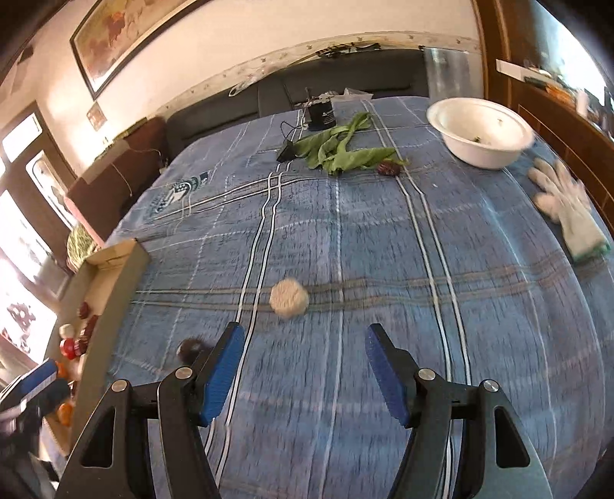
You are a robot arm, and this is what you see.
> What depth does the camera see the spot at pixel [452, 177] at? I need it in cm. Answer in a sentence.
The spot at pixel [452, 177] is at a depth of 21.0 centimetres.
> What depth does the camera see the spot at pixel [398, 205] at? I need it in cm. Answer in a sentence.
The spot at pixel [398, 205] is at a depth of 20.7 centimetres.
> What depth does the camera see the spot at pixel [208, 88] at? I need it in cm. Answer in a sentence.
The spot at pixel [208, 88] is at a depth of 118.2 centimetres.
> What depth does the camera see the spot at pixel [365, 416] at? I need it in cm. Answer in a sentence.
The spot at pixel [365, 416] is at a depth of 11.4 centimetres.
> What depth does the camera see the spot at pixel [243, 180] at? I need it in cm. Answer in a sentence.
The spot at pixel [243, 180] is at a depth of 32.4 centimetres.
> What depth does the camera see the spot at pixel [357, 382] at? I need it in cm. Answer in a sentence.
The spot at pixel [357, 382] is at a depth of 12.9 centimetres.
